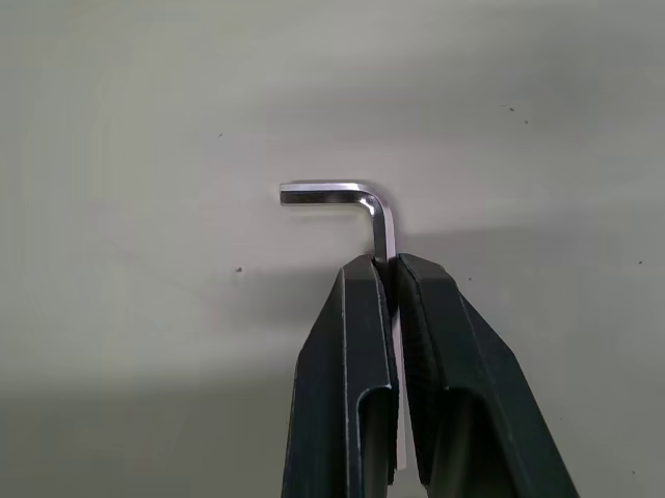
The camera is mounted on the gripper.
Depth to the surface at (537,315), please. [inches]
4 inches.
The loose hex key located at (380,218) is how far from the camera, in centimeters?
11 centimeters.
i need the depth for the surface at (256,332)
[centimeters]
11 centimeters.
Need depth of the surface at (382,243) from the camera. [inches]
4 inches.
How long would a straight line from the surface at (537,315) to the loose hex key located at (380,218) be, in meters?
0.05 meters.
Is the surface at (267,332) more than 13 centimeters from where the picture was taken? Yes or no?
No.
